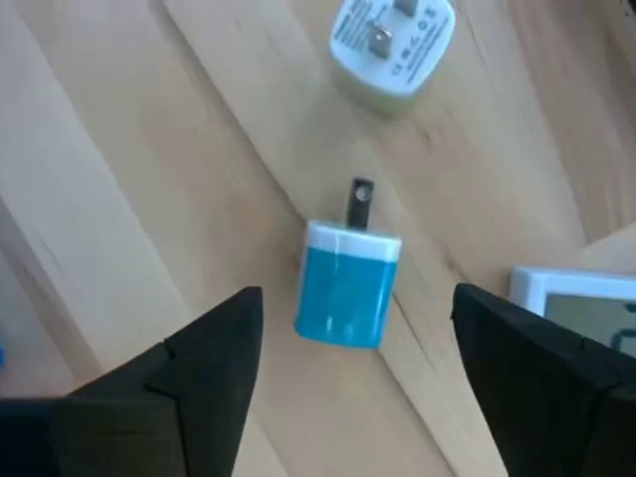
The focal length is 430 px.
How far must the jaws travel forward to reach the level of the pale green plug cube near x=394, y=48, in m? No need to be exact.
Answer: 0.03m.
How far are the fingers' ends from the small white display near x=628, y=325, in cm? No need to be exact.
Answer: roughly 9cm
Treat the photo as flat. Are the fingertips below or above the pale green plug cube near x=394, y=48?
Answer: In the photo, the fingertips are below the pale green plug cube near x=394, y=48.
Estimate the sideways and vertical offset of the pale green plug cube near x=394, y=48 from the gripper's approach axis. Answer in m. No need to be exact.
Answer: Shift 0.01m right and 0.06m up.
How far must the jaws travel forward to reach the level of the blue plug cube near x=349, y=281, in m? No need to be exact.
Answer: 0.02m or so.
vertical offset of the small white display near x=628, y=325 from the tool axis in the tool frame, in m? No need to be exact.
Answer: Move 0.02m down.
